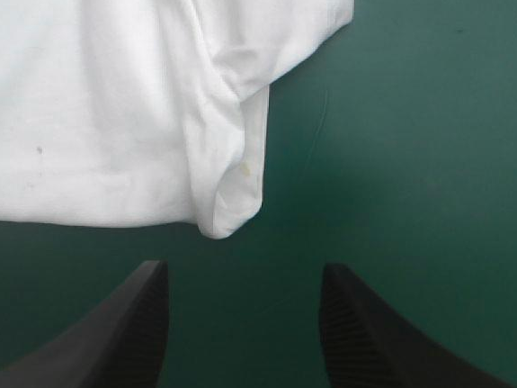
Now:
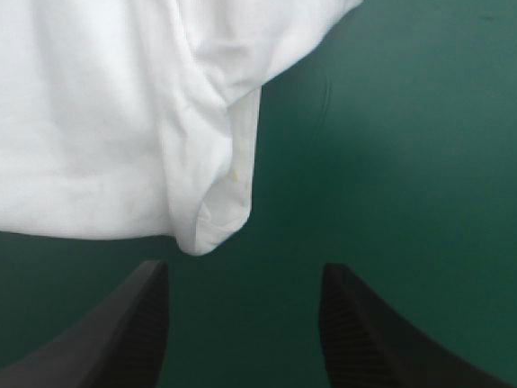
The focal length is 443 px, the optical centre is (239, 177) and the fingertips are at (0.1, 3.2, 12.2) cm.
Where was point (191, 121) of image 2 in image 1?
[210, 115]
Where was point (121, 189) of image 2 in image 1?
[150, 182]
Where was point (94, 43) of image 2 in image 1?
[130, 57]
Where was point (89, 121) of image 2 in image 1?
[124, 123]
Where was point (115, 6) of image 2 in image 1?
[148, 26]
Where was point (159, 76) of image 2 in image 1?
[183, 79]
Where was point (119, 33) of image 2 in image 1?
[151, 48]
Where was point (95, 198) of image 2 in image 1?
[127, 190]
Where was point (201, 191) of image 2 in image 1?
[219, 173]
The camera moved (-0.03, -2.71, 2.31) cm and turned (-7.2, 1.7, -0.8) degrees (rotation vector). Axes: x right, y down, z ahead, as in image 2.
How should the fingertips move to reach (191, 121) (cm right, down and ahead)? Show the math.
In image 1: (210, 115)
Lens distortion: small
Without the rotation = (210, 115) rotated by (7.2, -1.7, 0.8) degrees = (197, 56)
Disparity in y = 56 − 121 = -65 px
Pixels from centre = 56 − 177 = -121 px
Depth = (focal length × move down − pixels from centre × move ahead) ÷ disparity = (443 × (-2.71) − (-121) × 2.31) ÷ (-65) = (-1200.53 − (-279.51)) ÷ (-65) = -921.02 ÷ (-65) = 14.2 cm
Right of the camera = (x − centre x) × depth ÷ focal length = (191 − 239) × 14.2 ÷ 443 = -1.5 cm
Down from the camera = (y − centre y) × depth ÷ focal length = (121 − 177) × 14.2 ÷ 443 = -1.8 cm
From the fingertips = (right, down, depth) − fingertips = (-1.5, -1.8, 14.2) − (0.1, 3.2, 12.2) = (-1.6, -5.0, 2.0) cm
Between the fingers? no
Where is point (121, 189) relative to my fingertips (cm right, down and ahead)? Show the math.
In image 1: (150, 182)
Lens distortion: small
Without the rotation = (150, 182) rotated by (7.2, -1.7, 0.8) degrees = (136, 125)
Disparity in y = 125 − 189 = -64 px
Pixels from centre = 125 − 177 = -52 px
Depth = (focal length × move down − pixels from centre × move ahead) ÷ disparity = (443 × (-2.71) − (-52) × 2.31) ÷ (-64) = (-1200.53 − (-120.12)) ÷ (-64) = -1080.41 ÷ (-64) = 16.9 cm
Right of the camera = (x − centre x) × depth ÷ focal length = (121 − 239) × 16.9 ÷ 443 = -4.5 cm
Down from the camera = (y − centre y) × depth ÷ focal length = (189 − 177) × 16.9 ÷ 443 = 0.5 cm
From the fingertips = (right, down, depth) − fingertips = (-4.5, 0.5, 16.9) − (0.1, 3.2, 12.2) = (-4.6, -2.7, 4.7) cm
Between the fingers? no
